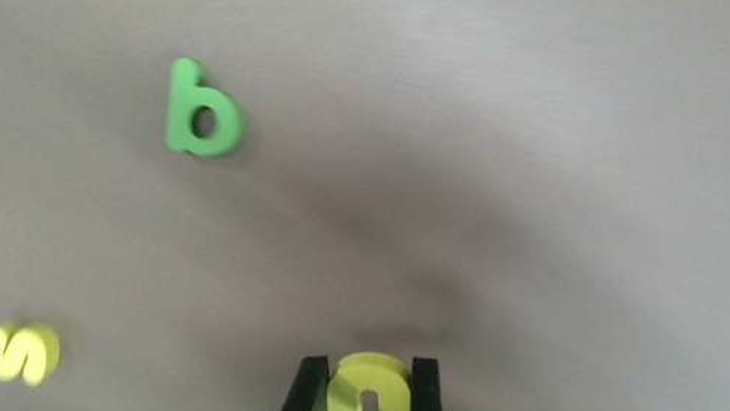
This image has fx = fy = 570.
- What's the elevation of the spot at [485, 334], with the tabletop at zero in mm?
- approx. 0 mm
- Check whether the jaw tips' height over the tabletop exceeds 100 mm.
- no
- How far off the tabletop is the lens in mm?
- approx. 204 mm
